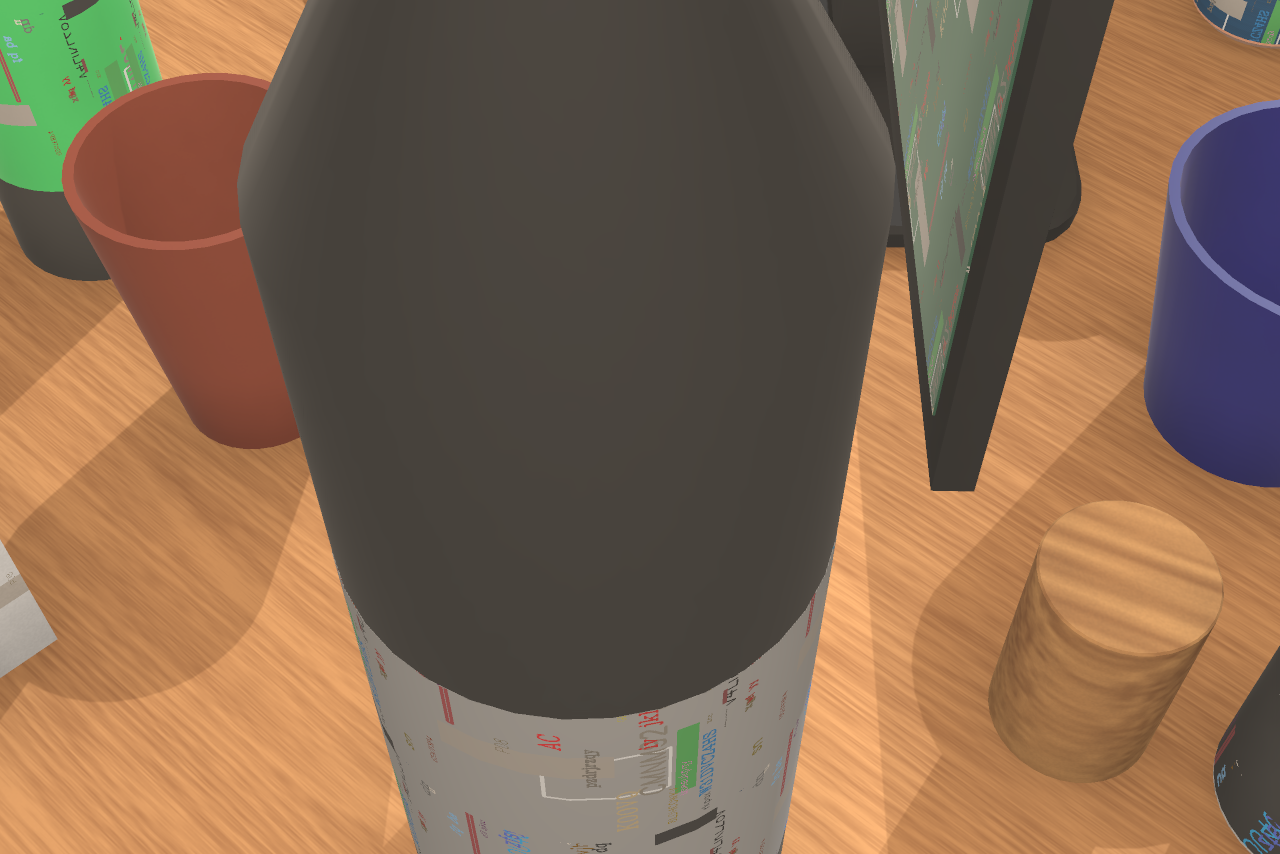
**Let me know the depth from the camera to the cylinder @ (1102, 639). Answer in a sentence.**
In this image, the depth of the cylinder @ (1102, 639) is roughly 0.357 m.

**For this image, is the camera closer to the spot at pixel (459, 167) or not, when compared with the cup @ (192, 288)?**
Yes

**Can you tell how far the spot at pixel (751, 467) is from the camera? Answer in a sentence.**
In this image, the depth of the spot at pixel (751, 467) is roughly 0.207 m.

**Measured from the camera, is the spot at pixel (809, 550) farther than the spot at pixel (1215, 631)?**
No

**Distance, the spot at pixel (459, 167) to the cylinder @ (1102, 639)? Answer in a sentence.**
distance from the spot at pixel (459, 167) to the cylinder @ (1102, 639) is roughly 0.233 m

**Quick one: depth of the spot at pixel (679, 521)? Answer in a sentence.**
The distance between the lens and the spot at pixel (679, 521) is 0.209 m.

